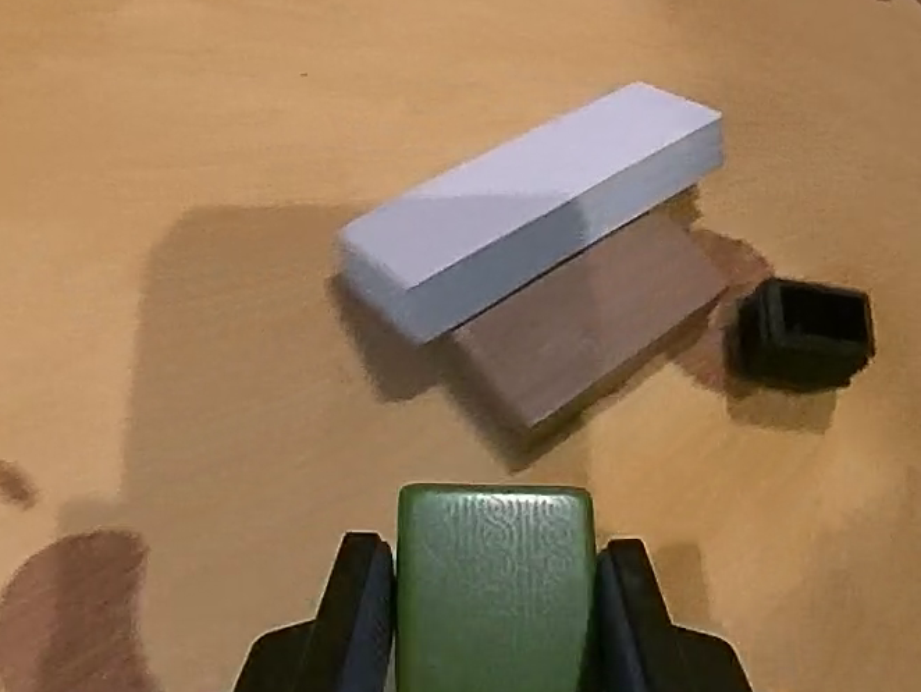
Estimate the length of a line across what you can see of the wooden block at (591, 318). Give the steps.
Real size ≈ 2.6 cm
Edges: (559, 266), (623, 369)
Size in the image = √((623 - 559)² + (369 - 266)²) = 121 px
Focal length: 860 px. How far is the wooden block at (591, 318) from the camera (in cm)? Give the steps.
Depth = focal length · real size / size in the image = 860 · 2.6 / 121 = 18.5 cm
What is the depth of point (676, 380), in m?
0.190
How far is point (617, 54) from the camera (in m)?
0.230
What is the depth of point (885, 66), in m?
0.254
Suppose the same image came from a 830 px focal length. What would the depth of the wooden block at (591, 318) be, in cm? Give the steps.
Depth = focal length · real size / size in the image = 830 · 2.6 / 121 = 17.8 cm
